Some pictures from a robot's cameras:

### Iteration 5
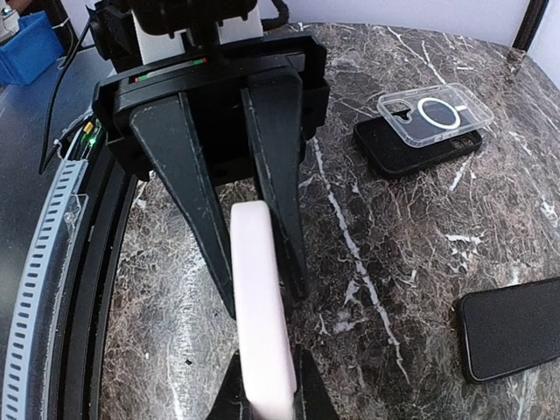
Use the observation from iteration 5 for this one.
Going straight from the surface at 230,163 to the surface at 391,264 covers 16.2 cm.

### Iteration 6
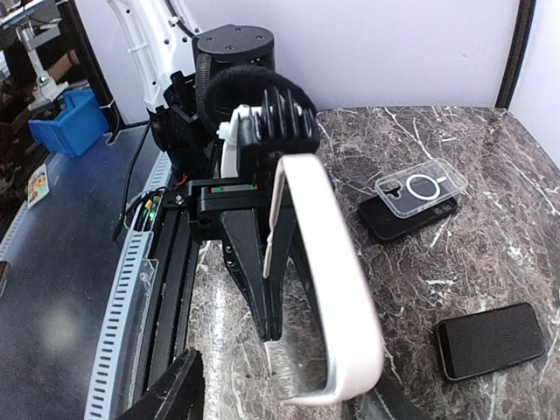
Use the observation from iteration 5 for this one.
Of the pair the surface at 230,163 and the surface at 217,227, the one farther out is the surface at 230,163.
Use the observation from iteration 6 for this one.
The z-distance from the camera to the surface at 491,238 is 35.7 cm.
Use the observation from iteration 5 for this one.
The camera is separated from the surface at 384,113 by 29.3 cm.
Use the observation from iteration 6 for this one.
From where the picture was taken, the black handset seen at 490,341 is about 25.7 cm away.
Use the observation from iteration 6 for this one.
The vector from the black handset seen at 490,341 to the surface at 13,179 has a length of 287.5 cm.
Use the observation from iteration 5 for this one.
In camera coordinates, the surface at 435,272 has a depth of 22.4 cm.
